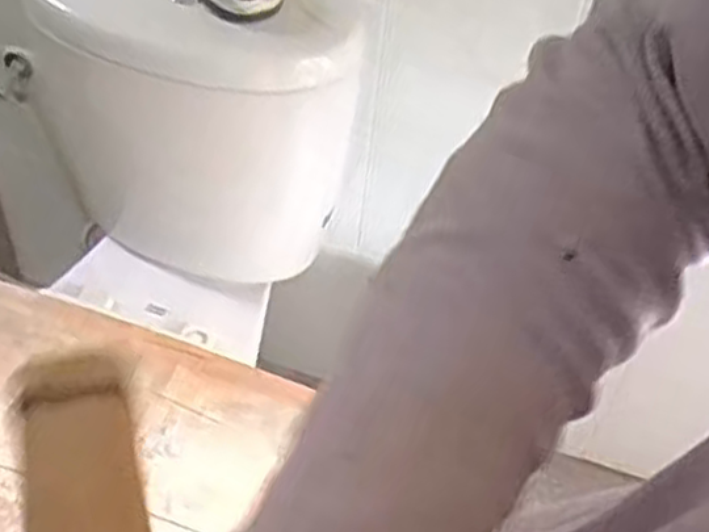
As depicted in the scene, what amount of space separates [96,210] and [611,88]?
3.478ft

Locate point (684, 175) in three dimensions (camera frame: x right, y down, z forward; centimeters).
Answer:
(9.4, -2.6, 27.6)

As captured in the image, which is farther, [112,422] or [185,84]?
[185,84]

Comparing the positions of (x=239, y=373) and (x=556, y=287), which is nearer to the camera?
(x=556, y=287)

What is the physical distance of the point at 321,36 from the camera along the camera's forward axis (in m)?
0.94

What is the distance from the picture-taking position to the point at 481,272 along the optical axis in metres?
0.27

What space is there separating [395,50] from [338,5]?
0.25 meters

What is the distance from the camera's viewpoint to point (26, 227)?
1.48 metres

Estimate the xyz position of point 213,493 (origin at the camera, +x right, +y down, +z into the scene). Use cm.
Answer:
(-14.7, 23.7, 97.7)

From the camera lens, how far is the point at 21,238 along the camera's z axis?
4.940 ft

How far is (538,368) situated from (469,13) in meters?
0.93

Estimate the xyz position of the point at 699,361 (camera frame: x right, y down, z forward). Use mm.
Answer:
(202, 57, 569)

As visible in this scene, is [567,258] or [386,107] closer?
[567,258]

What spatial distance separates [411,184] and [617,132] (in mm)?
1021

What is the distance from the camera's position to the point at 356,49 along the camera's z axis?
990 mm

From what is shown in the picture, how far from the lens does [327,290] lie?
1.51 meters

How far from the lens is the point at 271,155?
106.4 centimetres

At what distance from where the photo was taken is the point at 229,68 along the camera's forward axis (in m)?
0.94

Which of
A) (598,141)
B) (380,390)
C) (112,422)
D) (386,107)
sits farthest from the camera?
(386,107)

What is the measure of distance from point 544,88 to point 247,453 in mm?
773

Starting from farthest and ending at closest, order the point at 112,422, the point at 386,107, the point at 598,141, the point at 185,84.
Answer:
the point at 386,107 → the point at 185,84 → the point at 112,422 → the point at 598,141

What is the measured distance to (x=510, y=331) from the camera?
0.864 ft

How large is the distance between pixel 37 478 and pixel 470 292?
147mm
